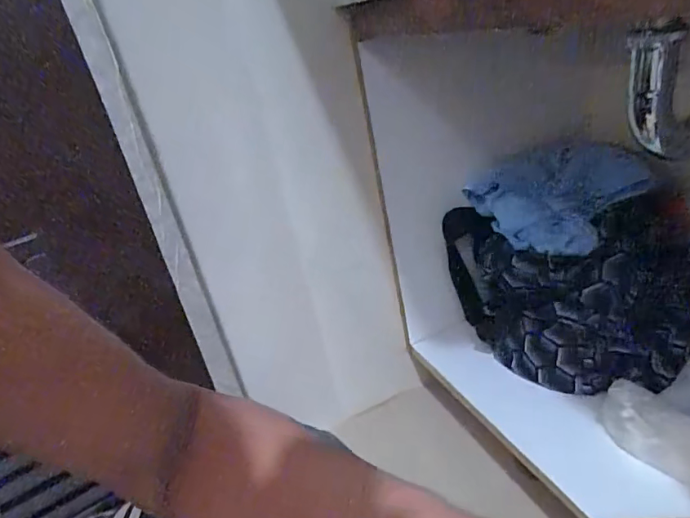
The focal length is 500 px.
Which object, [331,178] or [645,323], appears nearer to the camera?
[645,323]

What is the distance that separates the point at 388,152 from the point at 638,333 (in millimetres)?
421

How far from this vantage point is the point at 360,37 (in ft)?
1.82

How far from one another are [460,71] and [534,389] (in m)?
0.47

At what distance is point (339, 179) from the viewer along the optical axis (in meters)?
0.73

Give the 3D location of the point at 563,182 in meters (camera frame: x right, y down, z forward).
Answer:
(0.279, -0.098, 0.632)

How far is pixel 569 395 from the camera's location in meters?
0.69

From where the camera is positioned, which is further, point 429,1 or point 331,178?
point 331,178

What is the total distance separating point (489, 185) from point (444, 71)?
215 millimetres

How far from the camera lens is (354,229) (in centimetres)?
79.2

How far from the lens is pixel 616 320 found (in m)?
0.63

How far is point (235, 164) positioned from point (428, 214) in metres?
0.32

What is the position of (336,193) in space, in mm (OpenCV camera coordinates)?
(-12, -99, 752)

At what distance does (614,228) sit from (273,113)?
0.47 meters

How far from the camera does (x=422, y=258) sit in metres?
0.88

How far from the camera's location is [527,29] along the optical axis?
0.40 metres

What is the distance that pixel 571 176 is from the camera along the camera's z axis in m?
0.62

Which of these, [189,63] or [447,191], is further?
[447,191]

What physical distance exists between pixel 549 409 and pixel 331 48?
0.58m

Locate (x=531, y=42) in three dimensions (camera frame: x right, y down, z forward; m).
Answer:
(0.160, -0.184, 0.420)

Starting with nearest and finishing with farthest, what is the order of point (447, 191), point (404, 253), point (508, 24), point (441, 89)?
point (508, 24) → point (441, 89) → point (447, 191) → point (404, 253)

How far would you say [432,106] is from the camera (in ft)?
2.03

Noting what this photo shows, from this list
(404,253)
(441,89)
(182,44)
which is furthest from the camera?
(404,253)
